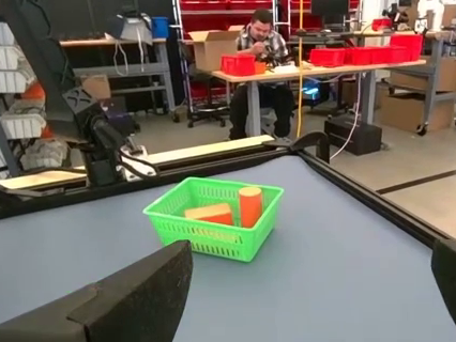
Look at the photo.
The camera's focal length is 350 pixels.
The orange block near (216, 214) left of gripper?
Yes
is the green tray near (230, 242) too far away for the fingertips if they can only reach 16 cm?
Yes
